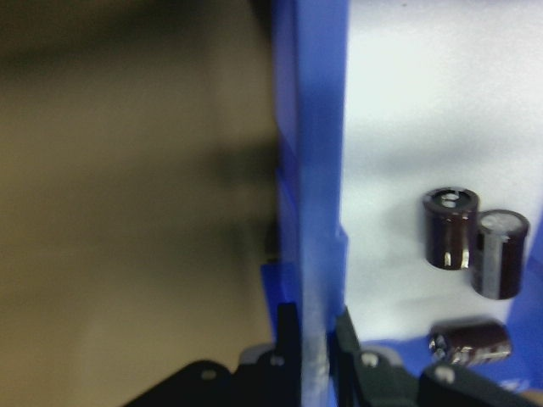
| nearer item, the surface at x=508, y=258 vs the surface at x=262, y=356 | The surface at x=262, y=356 |
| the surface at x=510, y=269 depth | 0.197 metres |
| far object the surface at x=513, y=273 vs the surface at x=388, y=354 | The surface at x=513, y=273 |
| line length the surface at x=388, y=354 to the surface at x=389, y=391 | 0.017 metres |
